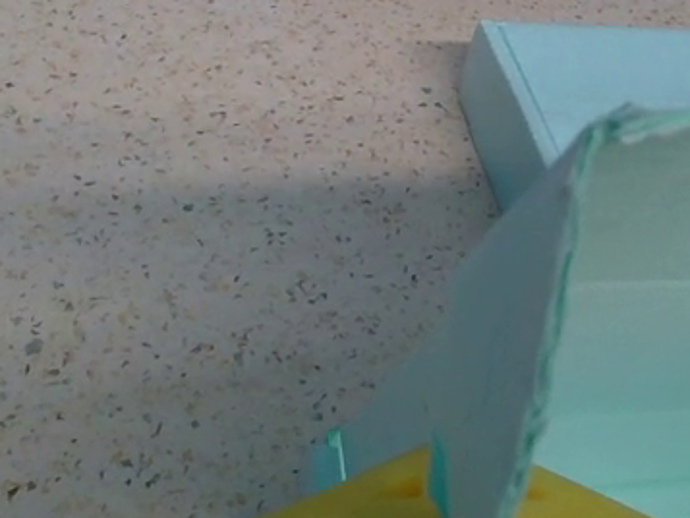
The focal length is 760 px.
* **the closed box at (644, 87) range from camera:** 261 mm
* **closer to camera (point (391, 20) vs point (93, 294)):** point (93, 294)
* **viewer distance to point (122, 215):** 249 mm
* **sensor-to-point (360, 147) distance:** 280 mm
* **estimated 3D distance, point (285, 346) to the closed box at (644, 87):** 158 mm
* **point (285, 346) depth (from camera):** 230 mm
